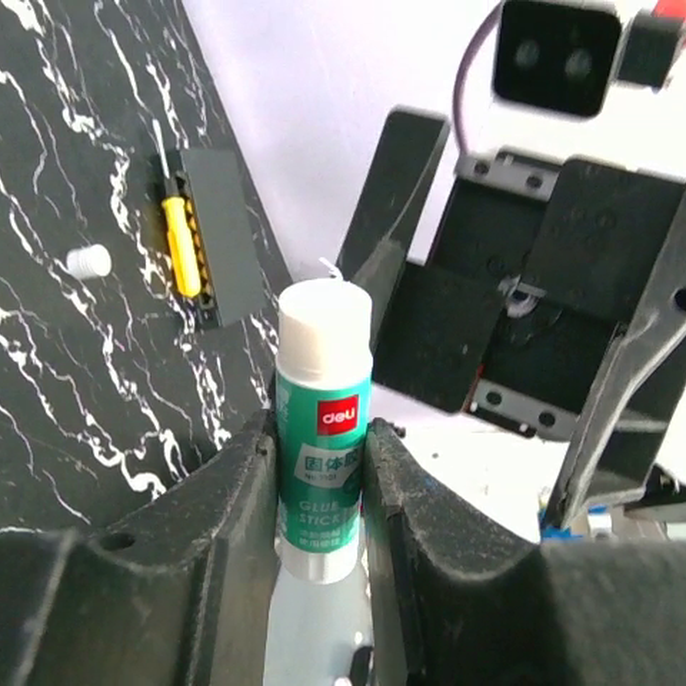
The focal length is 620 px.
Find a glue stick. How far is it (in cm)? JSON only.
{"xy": [325, 360], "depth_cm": 11.4}
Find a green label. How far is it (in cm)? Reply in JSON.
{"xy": [320, 415], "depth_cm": 12.0}
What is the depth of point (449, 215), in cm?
23.9
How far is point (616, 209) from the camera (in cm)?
20.7
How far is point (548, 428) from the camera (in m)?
0.222
